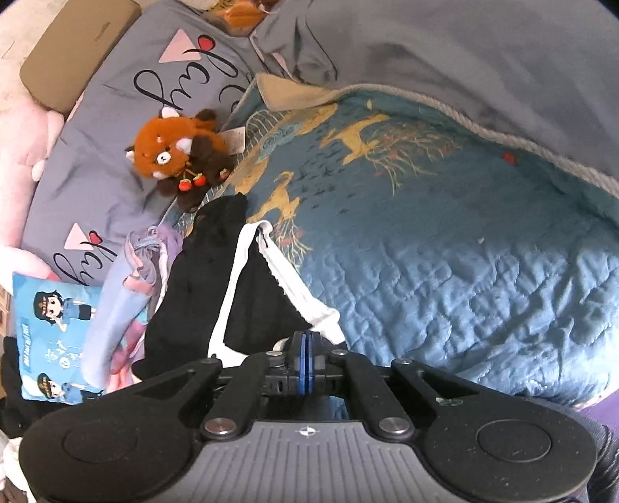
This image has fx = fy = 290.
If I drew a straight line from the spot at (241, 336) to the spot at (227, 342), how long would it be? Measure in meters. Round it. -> roughly 0.02 m
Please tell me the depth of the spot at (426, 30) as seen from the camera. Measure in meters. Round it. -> roughly 0.19 m
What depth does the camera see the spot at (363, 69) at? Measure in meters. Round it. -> roughly 0.35 m
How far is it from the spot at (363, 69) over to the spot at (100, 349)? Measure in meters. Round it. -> roughly 0.66 m
